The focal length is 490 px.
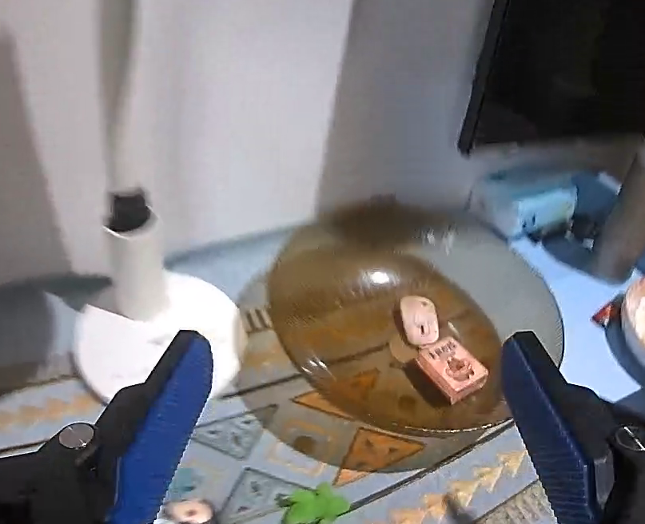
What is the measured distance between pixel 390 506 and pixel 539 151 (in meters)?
0.535

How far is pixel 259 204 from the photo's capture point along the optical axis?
1.685 feet

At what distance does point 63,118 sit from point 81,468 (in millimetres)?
368

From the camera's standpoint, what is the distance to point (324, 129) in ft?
1.593

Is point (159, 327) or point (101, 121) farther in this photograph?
point (159, 327)

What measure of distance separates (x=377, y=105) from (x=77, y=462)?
0.476m

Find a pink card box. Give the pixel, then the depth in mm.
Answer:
(450,368), 422 mm

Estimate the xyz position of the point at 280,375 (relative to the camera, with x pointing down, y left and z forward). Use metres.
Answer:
(0.101, 0.037, 0.431)

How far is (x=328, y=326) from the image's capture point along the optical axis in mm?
477

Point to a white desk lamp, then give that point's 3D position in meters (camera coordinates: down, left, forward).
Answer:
(154, 307), at (0.043, 0.153, 0.430)

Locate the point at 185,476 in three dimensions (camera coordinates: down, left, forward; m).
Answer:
(0.167, 0.107, 0.345)

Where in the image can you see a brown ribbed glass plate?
(350, 394)

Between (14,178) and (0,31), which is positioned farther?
(14,178)

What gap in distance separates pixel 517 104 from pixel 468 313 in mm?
225

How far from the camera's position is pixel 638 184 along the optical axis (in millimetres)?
500

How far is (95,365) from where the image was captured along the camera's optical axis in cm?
38.7

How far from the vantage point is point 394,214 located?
1.699 ft

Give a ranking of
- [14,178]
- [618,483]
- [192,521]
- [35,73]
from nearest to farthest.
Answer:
[618,483] < [192,521] < [35,73] < [14,178]

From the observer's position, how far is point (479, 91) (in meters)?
0.411

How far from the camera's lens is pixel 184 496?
333 millimetres
